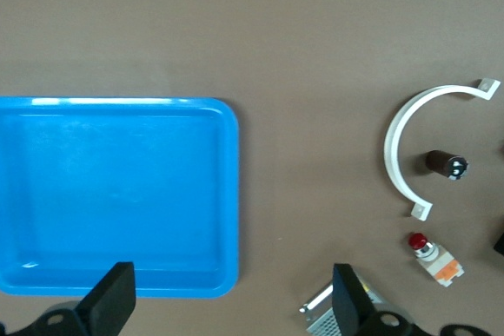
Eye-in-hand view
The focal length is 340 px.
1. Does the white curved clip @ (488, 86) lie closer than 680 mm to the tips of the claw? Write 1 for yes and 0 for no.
1
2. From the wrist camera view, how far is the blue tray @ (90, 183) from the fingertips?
The fingertips are 35.6 cm from the blue tray @ (90, 183).
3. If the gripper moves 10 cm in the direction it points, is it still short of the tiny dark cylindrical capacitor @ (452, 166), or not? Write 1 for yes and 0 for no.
1
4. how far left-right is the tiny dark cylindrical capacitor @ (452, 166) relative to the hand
About 24.7 cm to the right, I think.
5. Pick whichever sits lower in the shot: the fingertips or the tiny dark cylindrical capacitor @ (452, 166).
The fingertips are lower in the shot.
